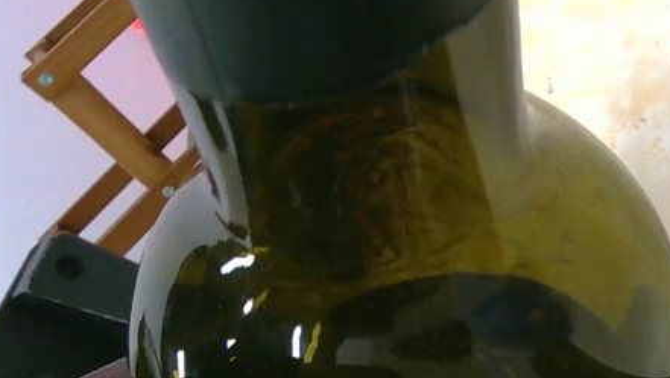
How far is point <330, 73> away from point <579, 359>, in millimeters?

approx 44 mm

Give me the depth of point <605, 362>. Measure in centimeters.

Around 7.5 cm.

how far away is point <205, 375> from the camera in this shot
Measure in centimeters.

It's roughly 8.2 cm from the lens.

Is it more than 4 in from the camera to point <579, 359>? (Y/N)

N.

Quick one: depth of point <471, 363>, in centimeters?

It's roughly 7.2 cm from the lens.

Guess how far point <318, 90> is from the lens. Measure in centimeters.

Depth: 6.6 cm.

